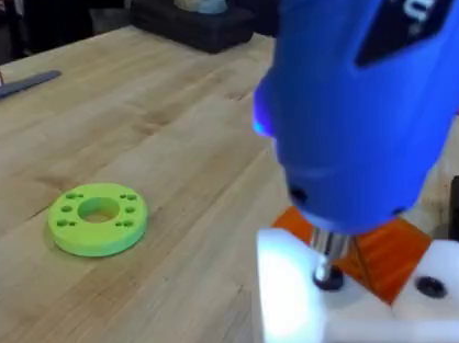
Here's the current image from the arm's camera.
Operator: What's the range from the camera to the smooth green toy at pixel (x=91, y=239)? Answer in a sentence.
Robot: The depth is 35.2 cm.
Operator: I need the width of the smooth green toy at pixel (x=91, y=239). Tell me briefly.
Robot: About 8.8 cm.
